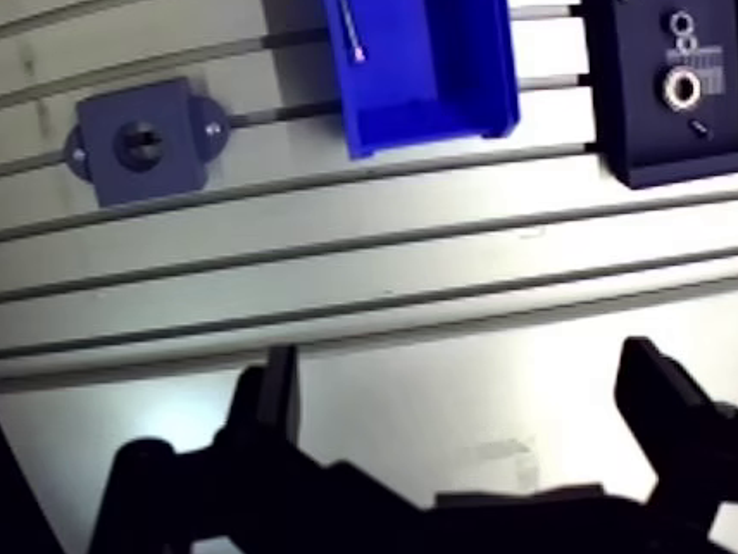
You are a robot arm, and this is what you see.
depth reading for pixel (62,320): 48.1 cm
depth reading for pixel (400,133): 41.0 cm
depth reading for pixel (257,106): 42.9 cm
depth reading for pixel (119,292): 47.6 cm
depth reading for pixel (100,185): 41.6 cm
